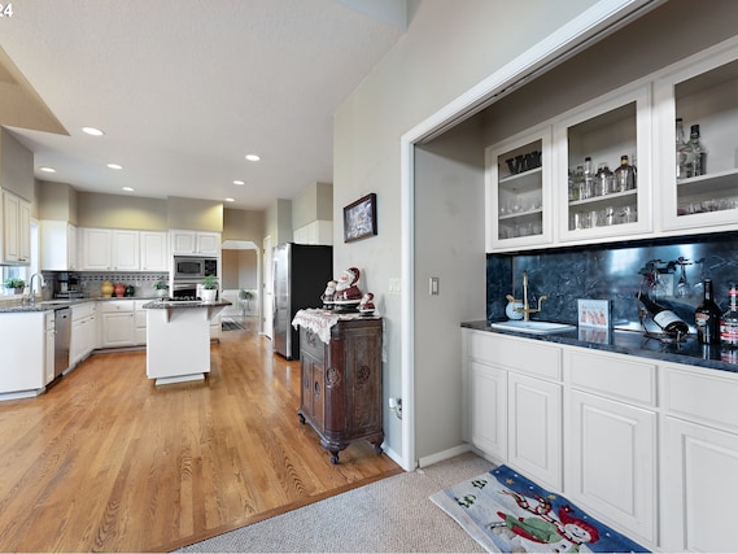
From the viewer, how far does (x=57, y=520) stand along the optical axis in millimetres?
1696

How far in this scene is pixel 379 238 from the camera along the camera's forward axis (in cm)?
244

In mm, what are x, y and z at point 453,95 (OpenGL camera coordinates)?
(450, 970, -1809)

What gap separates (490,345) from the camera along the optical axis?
7.04 ft

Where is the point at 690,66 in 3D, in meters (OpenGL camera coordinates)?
(1.40, 0.92, -1.48)

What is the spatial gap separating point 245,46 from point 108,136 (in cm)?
246

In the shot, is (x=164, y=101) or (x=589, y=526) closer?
(x=589, y=526)

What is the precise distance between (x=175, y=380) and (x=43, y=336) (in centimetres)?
138

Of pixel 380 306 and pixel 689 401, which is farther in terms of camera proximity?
pixel 380 306

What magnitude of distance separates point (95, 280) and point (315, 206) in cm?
428

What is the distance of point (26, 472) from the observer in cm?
211

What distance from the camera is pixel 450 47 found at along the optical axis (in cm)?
184

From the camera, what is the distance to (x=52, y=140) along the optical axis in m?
3.78

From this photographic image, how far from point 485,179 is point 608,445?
177cm

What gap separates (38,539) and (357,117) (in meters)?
3.15

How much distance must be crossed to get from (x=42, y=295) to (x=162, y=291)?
5.50 ft

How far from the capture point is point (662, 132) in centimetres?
156

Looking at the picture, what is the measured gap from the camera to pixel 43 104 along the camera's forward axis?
3110 millimetres

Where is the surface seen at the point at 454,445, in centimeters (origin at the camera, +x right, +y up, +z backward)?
(58, -115, -230)

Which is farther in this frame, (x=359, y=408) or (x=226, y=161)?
(x=226, y=161)

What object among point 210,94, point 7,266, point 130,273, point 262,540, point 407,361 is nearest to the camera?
point 262,540

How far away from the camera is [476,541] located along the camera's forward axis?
5.03 feet

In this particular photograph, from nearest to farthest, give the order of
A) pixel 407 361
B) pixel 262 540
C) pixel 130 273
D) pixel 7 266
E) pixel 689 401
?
pixel 689 401 → pixel 262 540 → pixel 407 361 → pixel 7 266 → pixel 130 273
